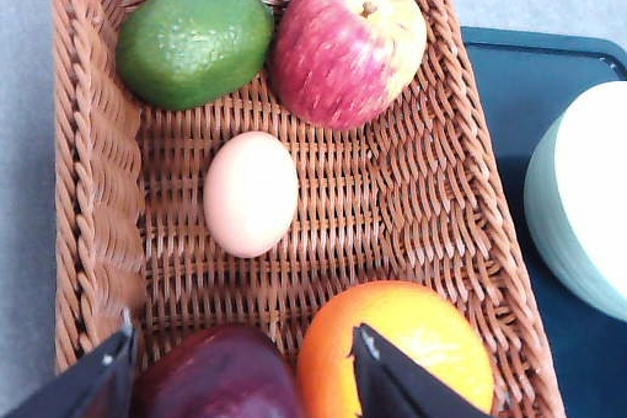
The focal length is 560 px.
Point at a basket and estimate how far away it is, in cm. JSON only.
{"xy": [401, 196], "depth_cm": 29.5}
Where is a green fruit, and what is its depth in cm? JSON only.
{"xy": [193, 43], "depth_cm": 24.5}
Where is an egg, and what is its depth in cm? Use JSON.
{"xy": [251, 185], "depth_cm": 24.4}
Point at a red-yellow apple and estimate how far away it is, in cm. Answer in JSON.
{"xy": [352, 33], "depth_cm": 24.7}
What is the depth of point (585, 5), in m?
0.42
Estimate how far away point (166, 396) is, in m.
0.19
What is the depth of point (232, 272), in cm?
26.8
